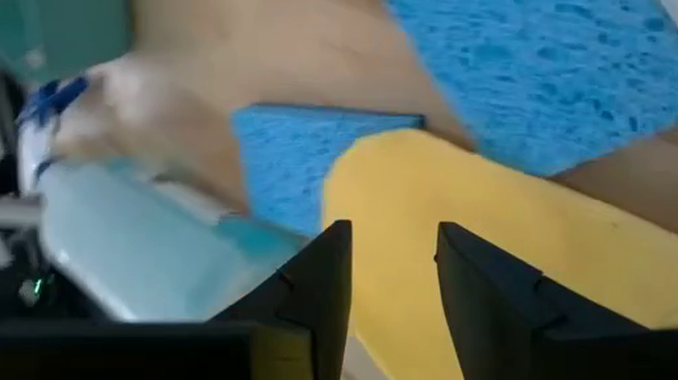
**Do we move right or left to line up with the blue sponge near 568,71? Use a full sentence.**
With respect to the fingers, the blue sponge near 568,71 is located on the right.

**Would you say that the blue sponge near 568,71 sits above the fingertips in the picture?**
Yes.

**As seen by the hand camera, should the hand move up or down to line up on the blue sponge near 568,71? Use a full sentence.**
To point right at the blue sponge near 568,71, the image-frame shift for the gripper is up.

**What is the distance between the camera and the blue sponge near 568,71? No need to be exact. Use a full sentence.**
The distance between the lens and the blue sponge near 568,71 is 12 cm.

